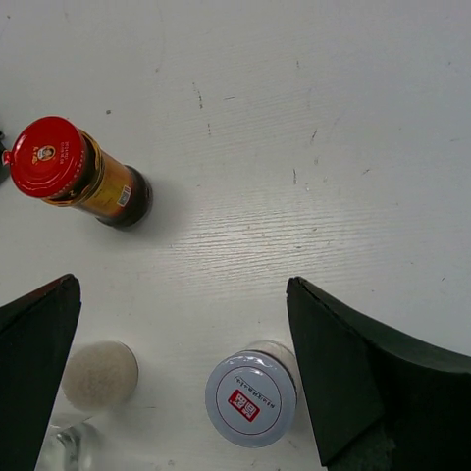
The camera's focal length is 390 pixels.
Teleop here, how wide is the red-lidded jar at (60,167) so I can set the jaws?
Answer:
58 mm
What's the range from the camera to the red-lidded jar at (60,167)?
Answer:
286 mm
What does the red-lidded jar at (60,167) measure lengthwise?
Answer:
139 mm
